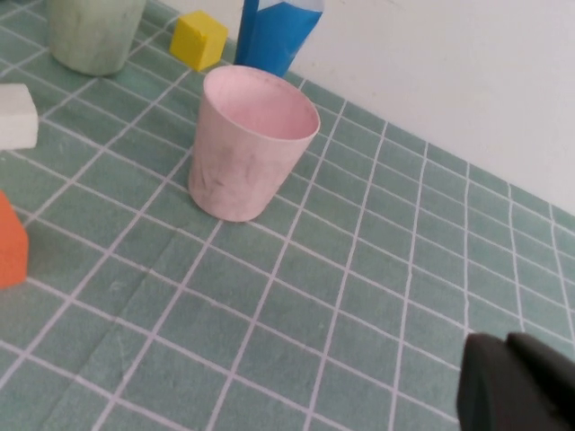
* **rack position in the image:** not in this picture
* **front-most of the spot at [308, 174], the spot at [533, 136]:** the spot at [308, 174]
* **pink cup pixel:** [252, 145]
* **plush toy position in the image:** no plush toy in this image
